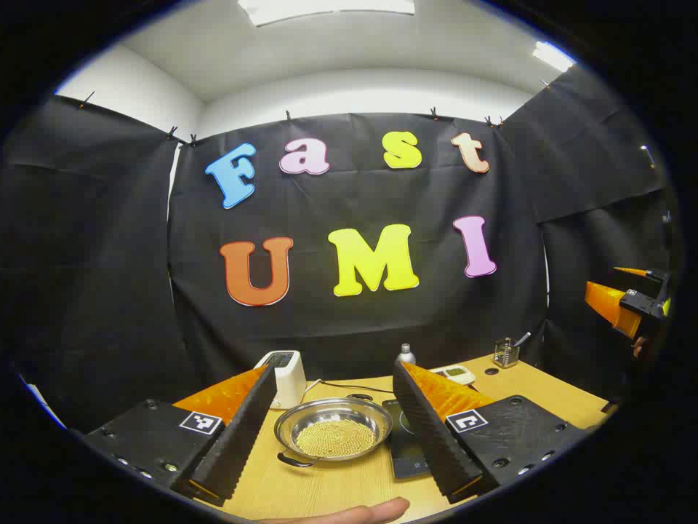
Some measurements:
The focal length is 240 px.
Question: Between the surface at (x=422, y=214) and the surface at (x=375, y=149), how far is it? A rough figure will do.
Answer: 42 cm.

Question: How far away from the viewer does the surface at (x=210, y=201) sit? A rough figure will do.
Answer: 91 cm.

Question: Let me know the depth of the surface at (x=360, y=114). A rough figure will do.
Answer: 101 cm.

